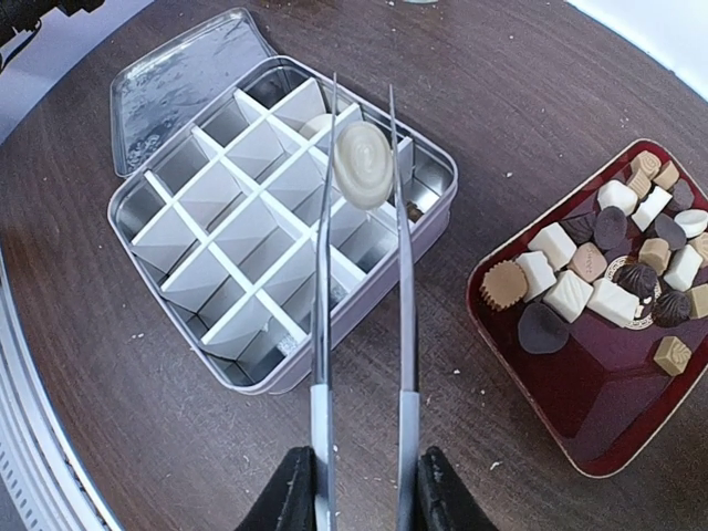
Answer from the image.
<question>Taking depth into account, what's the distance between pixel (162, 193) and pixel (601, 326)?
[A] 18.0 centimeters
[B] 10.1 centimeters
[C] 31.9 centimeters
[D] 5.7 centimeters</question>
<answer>C</answer>
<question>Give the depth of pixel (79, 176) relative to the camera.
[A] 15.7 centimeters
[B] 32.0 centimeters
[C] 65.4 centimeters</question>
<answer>B</answer>
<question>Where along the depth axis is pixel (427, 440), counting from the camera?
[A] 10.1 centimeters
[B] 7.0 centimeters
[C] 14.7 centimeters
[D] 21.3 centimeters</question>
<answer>D</answer>
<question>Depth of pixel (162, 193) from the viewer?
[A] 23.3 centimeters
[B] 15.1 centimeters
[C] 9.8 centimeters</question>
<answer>A</answer>
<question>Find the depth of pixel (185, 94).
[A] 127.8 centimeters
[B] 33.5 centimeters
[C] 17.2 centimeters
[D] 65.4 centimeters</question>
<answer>B</answer>
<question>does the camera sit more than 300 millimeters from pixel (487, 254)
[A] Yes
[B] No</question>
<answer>B</answer>
